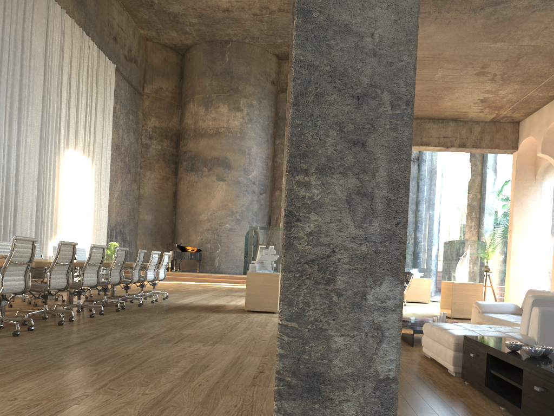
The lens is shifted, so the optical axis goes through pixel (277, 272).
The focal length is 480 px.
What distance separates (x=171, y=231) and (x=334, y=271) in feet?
78.2

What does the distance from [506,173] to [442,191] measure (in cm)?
524

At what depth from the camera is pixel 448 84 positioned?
7.51m

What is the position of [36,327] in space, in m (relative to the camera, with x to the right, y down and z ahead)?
(-2.76, 0.64, 5.46)

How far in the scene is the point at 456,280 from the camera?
31.0m

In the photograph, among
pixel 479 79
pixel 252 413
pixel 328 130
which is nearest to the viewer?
pixel 328 130

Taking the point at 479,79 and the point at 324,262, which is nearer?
the point at 324,262

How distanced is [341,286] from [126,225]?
21.7 metres

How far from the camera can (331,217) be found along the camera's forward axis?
172cm

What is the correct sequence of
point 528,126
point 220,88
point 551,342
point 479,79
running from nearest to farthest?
1. point 551,342
2. point 479,79
3. point 528,126
4. point 220,88

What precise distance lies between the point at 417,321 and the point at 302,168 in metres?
5.20

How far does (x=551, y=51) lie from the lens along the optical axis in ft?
20.4

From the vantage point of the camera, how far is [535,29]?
5.71m

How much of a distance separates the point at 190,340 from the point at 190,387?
1.95 metres

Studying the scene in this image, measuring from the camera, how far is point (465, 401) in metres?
3.23

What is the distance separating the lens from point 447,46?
6245mm

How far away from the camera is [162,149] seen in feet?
78.7

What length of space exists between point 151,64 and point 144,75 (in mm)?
702

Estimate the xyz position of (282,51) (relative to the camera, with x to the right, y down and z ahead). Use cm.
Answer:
(26, -1102, 2377)

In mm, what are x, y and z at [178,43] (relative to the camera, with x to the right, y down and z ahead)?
(-4836, -11280, 23417)

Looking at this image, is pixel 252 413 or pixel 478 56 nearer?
pixel 252 413

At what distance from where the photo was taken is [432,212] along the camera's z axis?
27486 mm

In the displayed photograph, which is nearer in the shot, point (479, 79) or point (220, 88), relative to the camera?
point (479, 79)
